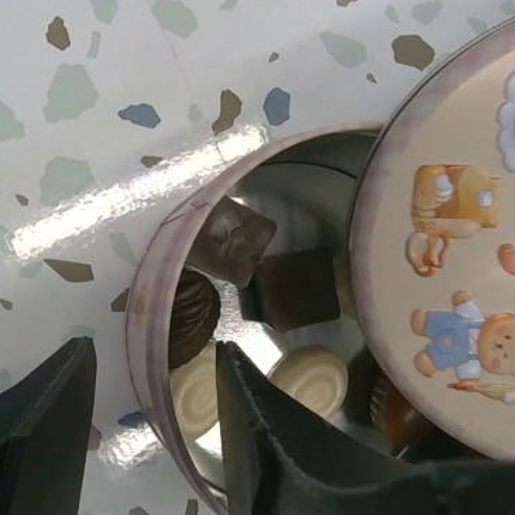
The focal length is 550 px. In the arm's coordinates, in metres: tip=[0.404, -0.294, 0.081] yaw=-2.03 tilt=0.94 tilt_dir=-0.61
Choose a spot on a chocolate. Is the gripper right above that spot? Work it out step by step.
Chocolate: pixel (195, 308)
Going straight down, the gripper lands at: (132, 340)
Offset right in the picture ≈ 0.020 m
Offset up in the picture ≈ 0.011 m
Picture right, in the arm's axes = (cos(yaw), sin(yaw)) = (cos(-2.03), sin(-2.03)) = (-0.443, -0.896)
Picture up, in the arm's axes = (-sin(yaw), cos(yaw)) = (0.896, -0.443)
Move = offset right · picture right + offset up · picture up = 0.020 · (-0.443, -0.896) + 0.011 · (0.896, -0.443) = (0.001, -0.023) m
Target = tip + move = (0.404, -0.294) + (0.001, -0.023) = (0.405, -0.317) m
Distance to move = √(0.001² + (-0.023)²) = 0.023 m
Lined up (within 0.02 m)? 0.023 ≥ 0.02, so no
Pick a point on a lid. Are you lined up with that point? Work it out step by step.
Lid: pixel (490, 219)
Going straight down, the gripper lands at: (132, 340)
Offset right in the picture ≈ 0.086 m
Offset up in the picture ≈ 0.035 m
Picture right, in the arm's axes = (cos(yaw), sin(yaw)) = (cos(-2.03), sin(-2.03)) = (-0.443, -0.896)
Picture up, in the arm's axes = (-sin(yaw), cos(yaw)) = (0.896, -0.443)
Move = offset right · picture right + offset up · picture up = 0.086 · (-0.443, -0.896) + 0.035 · (0.896, -0.443) = (-0.007, -0.093) m
Target = tip + move = (0.404, -0.294) + (-0.007, -0.093) = (0.397, -0.387) m
Distance to move = √((-0.007)² + (-0.093)²) = 0.093 m
Lined up (within 0.02 m)? 0.093 ≥ 0.02, so no
